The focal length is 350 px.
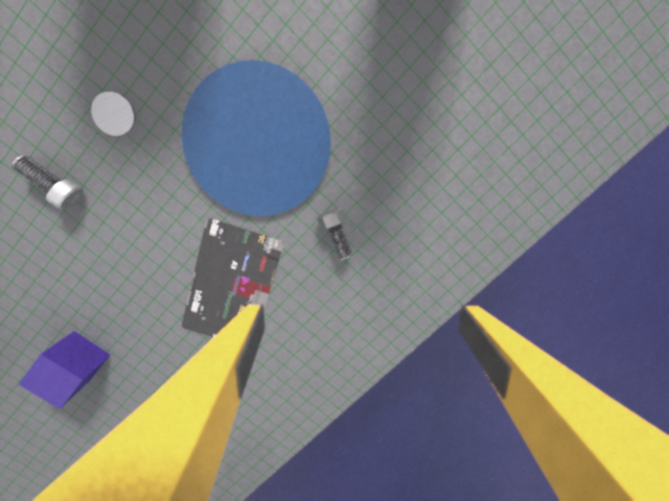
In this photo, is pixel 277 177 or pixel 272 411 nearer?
pixel 277 177

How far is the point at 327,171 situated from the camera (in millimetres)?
224

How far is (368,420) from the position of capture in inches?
42.15

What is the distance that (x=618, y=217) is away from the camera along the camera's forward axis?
90.5 cm

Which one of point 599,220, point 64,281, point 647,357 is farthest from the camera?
point 647,357

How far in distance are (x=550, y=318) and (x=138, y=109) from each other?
43.29 inches

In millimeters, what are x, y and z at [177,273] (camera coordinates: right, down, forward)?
(-110, 16, 242)

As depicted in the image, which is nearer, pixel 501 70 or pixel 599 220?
pixel 501 70

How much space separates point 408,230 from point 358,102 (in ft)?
0.288

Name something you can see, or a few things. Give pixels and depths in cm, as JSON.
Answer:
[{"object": "card", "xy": [229, 276], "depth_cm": 24.2}, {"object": "coaster", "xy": [256, 138], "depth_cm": 21.4}, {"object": "bolt", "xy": [336, 231], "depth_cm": 22.3}, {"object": "block", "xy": [64, 370], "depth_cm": 22.7}, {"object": "coin", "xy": [113, 113], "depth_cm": 21.2}]

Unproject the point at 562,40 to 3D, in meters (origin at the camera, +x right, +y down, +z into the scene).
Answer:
(0.135, -0.125, 0.205)

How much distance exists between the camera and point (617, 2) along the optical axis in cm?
20.0

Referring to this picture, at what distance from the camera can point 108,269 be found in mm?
241

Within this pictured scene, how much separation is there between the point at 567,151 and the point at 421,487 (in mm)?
1263

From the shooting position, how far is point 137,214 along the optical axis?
23.1cm

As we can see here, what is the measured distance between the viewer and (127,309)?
0.818 feet

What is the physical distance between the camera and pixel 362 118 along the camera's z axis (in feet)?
0.708

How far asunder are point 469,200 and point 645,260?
1.035 m
